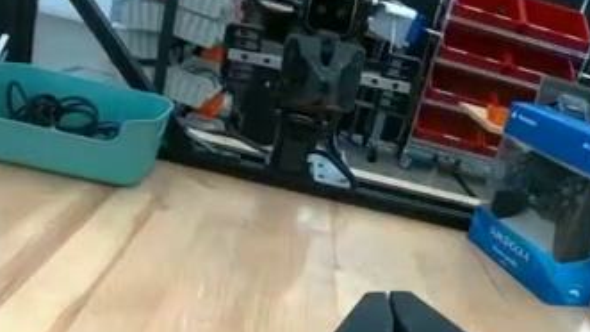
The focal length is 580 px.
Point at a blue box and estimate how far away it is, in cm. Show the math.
Position in the image: (569, 170)
Opposite edges: (524, 282), (588, 123)
Apparent span = √((588 − 524)² + (282 − 123)²) = 171 px
True span ≈ 17.7 cm
Distance = focal length × true span ÷ apparent span = 580 × 17.7 ÷ 171 = 60.0 cm
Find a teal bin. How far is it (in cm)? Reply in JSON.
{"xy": [114, 161], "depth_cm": 57.8}
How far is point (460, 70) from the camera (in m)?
3.92
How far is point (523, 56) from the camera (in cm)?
389.9
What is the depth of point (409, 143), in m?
4.16
